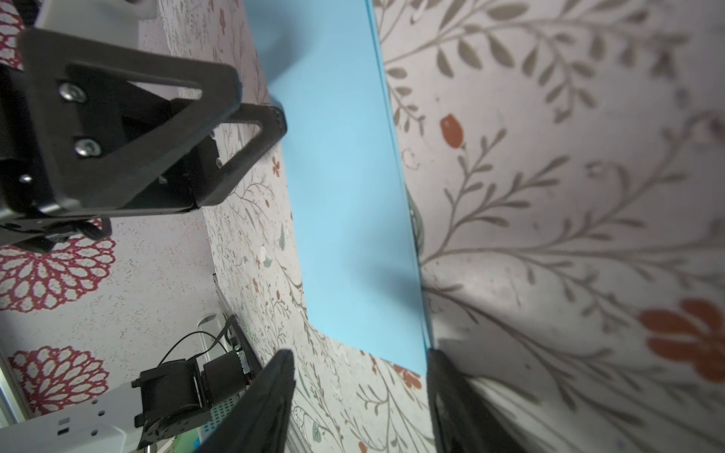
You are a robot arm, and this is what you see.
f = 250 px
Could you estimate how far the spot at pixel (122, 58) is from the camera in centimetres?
~10.4 centimeters

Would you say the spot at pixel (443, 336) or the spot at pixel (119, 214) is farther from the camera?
the spot at pixel (119, 214)

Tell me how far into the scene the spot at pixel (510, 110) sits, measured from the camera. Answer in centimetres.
~6.1 centimeters

